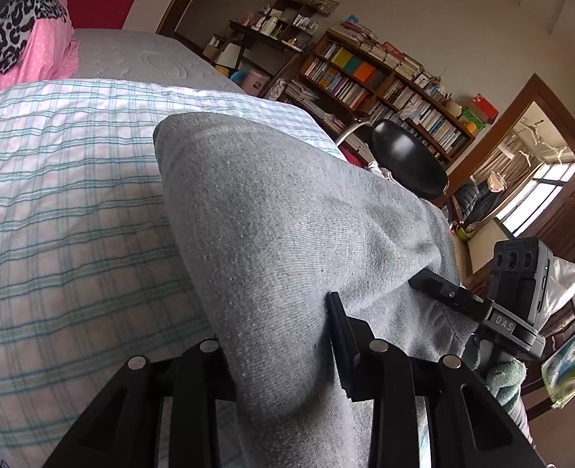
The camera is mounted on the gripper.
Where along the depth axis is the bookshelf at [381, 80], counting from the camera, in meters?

about 1.665 m

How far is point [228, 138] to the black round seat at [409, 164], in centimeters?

about 104.1 cm

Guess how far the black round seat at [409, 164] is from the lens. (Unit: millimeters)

about 956 mm

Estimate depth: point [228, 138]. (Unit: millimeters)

about 121 mm

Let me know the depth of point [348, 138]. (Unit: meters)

about 1.899 m

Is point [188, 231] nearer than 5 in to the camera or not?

yes

